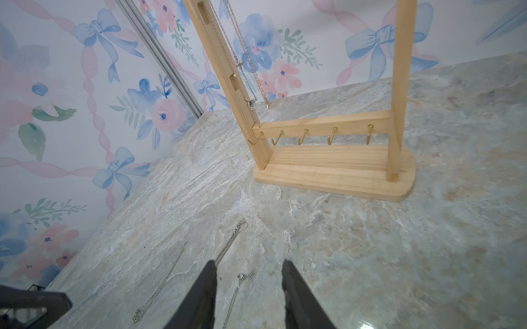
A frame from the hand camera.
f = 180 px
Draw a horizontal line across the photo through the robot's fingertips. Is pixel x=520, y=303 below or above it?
below
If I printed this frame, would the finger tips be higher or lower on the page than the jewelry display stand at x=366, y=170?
lower
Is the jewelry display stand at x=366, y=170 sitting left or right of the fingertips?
right
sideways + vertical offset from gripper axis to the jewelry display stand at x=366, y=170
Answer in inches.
6.6in to the right and 1.6in down
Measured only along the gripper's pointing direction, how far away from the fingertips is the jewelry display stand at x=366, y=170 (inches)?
7.0in
